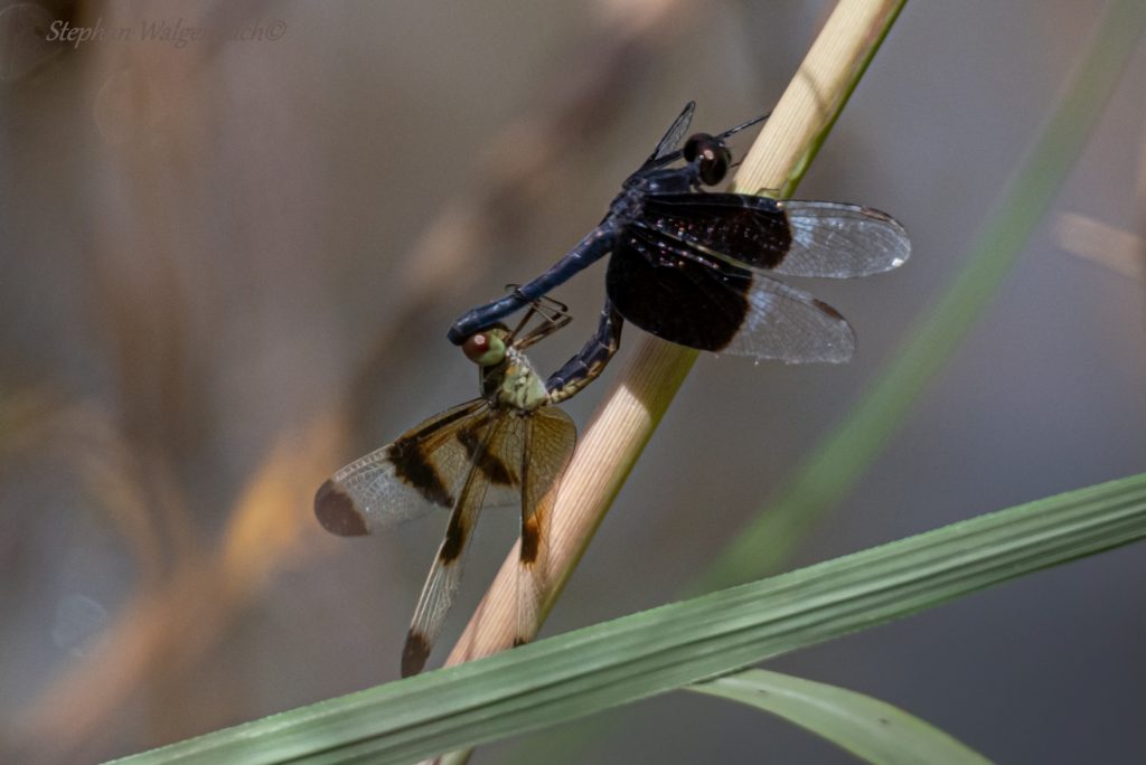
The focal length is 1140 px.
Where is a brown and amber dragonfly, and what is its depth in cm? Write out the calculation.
Position in the image: (469, 474)
Opposite edges: (403, 673), (562, 305)
Span in pixels = sqrt((562 - 403)^2 + (673 - 305)^2) = 401 px
True span: about 3.7 cm
Distance = focal length * true span / span in pixels = 1140 * 3.7 / 401 = 10.5 cm
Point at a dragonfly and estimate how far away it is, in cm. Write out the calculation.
Position in the image: (712, 264)
Opposite edges: (450, 329), (908, 246)
Span in pixels = sqrt((908 - 450)^2 + (329 - 246)^2) = 465 px
True span: about 3.9 cm
Distance = focal length * true span / span in pixels = 1140 * 3.9 / 465 = 9.6 cm
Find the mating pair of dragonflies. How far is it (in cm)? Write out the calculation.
Position in the image: (646, 286)
Opposite edges: (343, 534), (847, 204)
Span in pixels = sqrt((847 - 343)^2 + (534 - 204)^2) = 602 px
True span: about 5.2 cm
Distance = focal length * true span / span in pixels = 1140 * 5.2 / 602 = 9.8 cm
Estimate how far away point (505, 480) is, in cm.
10.6
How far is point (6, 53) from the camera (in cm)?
13.7
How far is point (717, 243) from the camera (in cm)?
9.6
